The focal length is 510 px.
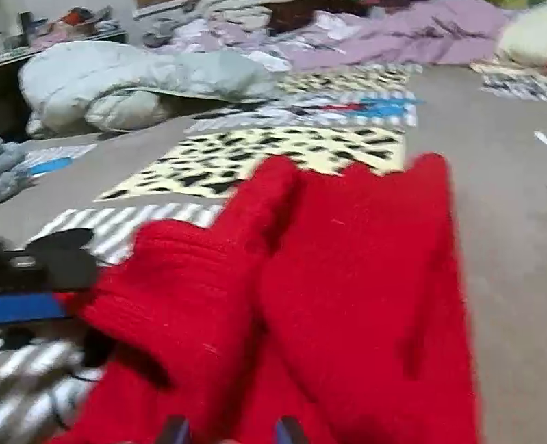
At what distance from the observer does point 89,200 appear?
20.49 inches

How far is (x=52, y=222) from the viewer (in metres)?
0.472

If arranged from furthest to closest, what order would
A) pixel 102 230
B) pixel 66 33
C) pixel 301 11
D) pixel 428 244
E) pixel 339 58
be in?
1. pixel 66 33
2. pixel 301 11
3. pixel 339 58
4. pixel 102 230
5. pixel 428 244

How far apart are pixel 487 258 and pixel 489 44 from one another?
1.125 m

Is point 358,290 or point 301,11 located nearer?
point 358,290

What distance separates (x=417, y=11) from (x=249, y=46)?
0.505 m

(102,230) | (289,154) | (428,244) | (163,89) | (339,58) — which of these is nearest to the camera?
(428,244)

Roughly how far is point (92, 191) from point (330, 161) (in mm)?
265

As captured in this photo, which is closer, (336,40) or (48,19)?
(336,40)

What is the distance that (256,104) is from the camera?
92.9 centimetres

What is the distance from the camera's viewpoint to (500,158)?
505 millimetres

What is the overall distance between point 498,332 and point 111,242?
0.296 m

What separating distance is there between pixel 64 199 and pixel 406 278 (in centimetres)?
42.7

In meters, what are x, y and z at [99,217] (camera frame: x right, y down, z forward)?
(-0.164, -0.007, 0.465)

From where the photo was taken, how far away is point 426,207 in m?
0.312

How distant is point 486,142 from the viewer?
562 millimetres

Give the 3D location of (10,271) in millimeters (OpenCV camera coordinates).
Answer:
(-91, 15, 161)

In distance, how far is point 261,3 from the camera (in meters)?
1.491

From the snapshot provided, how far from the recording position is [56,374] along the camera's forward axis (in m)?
0.245

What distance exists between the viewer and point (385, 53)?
1271mm

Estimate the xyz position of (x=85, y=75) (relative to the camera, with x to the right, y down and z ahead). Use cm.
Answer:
(-34.1, -28.3, 87.8)

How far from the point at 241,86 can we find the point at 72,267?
80.5cm

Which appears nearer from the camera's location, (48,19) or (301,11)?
(301,11)
